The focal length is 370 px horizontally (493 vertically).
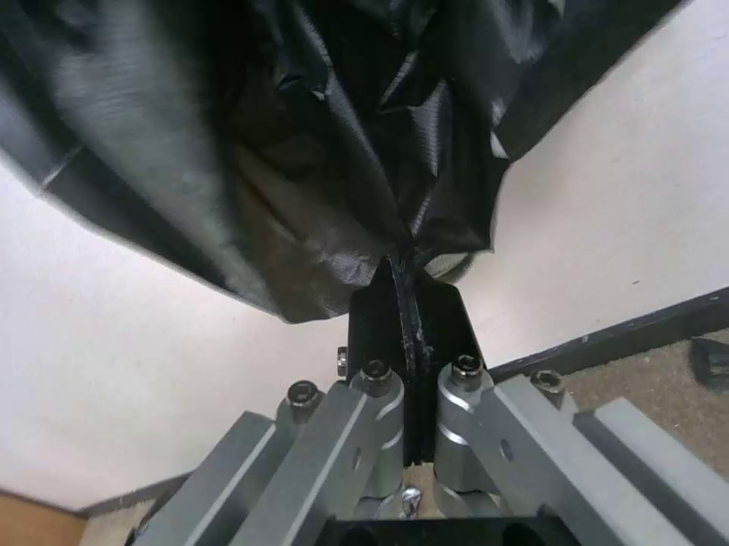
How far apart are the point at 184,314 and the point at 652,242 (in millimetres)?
581

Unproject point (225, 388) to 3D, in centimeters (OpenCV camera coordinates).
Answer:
(-24.4, 15.1, 64.0)

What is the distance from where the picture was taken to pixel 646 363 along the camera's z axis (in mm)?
484

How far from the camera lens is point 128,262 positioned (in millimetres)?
450

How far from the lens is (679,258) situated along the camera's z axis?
0.402 m

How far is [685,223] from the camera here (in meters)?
0.373

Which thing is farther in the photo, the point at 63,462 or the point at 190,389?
the point at 63,462

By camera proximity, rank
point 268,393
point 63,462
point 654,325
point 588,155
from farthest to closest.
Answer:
1. point 63,462
2. point 268,393
3. point 654,325
4. point 588,155

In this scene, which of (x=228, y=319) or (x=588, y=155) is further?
(x=228, y=319)

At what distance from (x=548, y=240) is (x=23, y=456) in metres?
1.238

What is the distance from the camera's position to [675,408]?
44.8cm

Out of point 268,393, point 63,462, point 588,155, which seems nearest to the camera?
point 588,155

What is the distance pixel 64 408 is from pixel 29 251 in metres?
0.409

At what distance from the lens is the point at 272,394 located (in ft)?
2.104

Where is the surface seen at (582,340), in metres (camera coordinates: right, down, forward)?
(0.299, 0.069, 0.503)

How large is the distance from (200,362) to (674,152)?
2.083 feet

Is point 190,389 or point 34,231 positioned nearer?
point 34,231

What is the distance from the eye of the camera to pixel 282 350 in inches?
21.93

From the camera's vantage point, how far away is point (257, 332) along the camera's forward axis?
529 millimetres

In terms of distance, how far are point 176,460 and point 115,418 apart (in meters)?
0.182

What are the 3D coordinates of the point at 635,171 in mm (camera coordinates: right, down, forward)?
(254, -72, 341)

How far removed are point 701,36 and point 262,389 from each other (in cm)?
62.9

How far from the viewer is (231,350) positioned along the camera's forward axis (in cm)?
56.4
